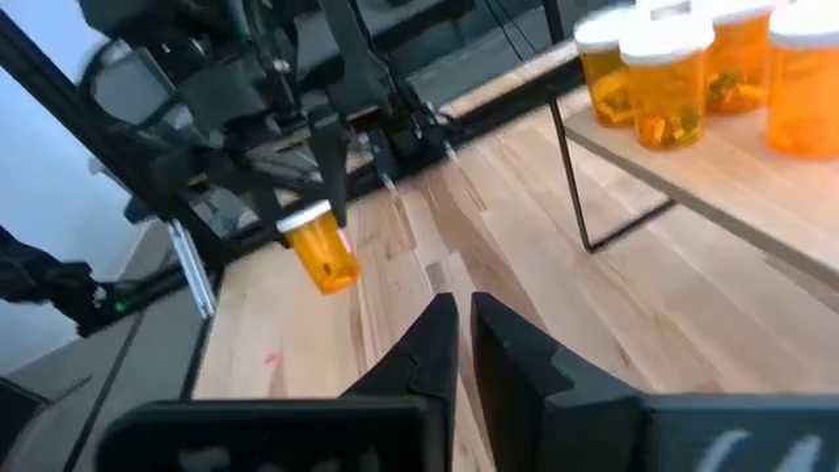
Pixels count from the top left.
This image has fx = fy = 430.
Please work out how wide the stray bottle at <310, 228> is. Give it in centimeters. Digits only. 4.2
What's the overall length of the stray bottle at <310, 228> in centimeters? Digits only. 7.7
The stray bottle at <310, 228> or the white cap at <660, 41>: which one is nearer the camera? white cap
